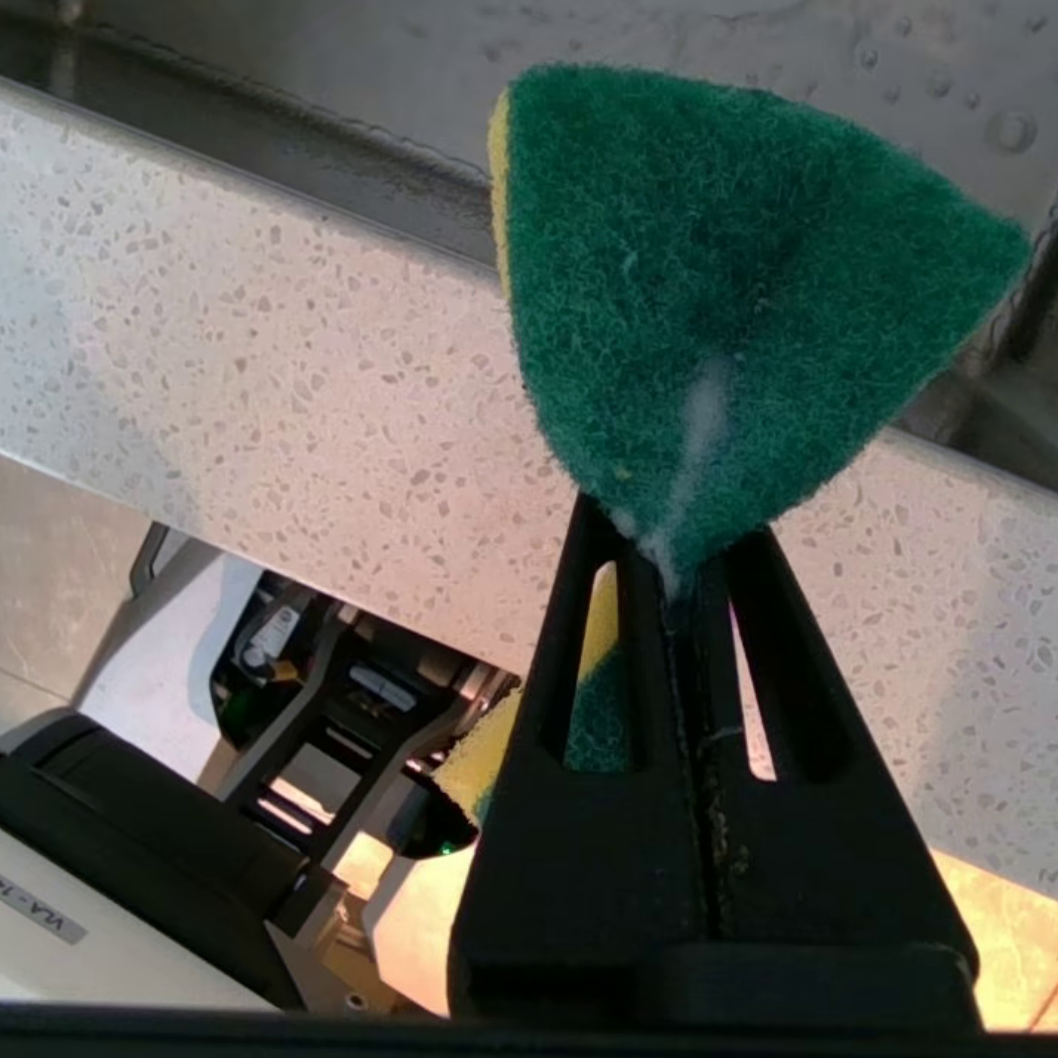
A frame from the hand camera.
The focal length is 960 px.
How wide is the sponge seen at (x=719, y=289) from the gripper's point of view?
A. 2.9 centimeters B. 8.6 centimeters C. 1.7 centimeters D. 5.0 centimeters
D
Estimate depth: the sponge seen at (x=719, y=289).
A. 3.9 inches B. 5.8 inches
A
